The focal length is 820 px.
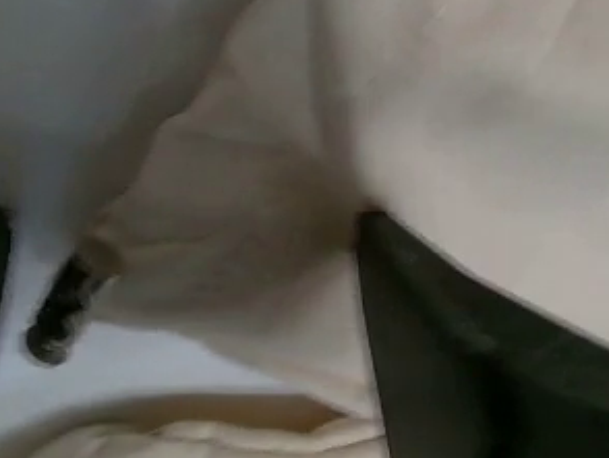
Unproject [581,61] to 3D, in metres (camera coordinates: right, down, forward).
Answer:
(0.050, -0.031, 0.153)

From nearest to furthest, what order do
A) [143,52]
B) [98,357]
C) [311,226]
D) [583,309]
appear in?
[143,52] → [311,226] → [98,357] → [583,309]

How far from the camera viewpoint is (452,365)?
3.50 inches

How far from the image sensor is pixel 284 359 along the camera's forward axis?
17.1 centimetres

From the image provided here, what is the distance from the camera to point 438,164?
0.15 metres

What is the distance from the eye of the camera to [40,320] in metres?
0.15

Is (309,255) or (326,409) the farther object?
(326,409)

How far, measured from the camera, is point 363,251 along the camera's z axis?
0.14 m

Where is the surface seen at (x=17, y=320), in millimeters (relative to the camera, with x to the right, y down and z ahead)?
(-60, 19, 168)

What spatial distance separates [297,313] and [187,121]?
0.155 feet

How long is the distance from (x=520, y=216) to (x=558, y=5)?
51 millimetres

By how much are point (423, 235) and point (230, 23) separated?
0.06m

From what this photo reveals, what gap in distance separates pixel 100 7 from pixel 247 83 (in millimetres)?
26

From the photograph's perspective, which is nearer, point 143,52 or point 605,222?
point 143,52

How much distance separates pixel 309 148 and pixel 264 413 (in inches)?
3.88

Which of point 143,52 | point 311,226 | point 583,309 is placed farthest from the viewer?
point 583,309

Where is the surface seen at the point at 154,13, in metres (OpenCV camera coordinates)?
(-0.023, -0.033, 0.123)

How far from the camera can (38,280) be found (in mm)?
160

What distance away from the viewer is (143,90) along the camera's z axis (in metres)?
0.13

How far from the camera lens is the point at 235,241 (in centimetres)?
14.7

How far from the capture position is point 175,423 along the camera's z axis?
209 millimetres

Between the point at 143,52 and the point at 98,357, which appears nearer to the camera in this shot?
the point at 143,52

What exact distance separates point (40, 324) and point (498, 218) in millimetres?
94
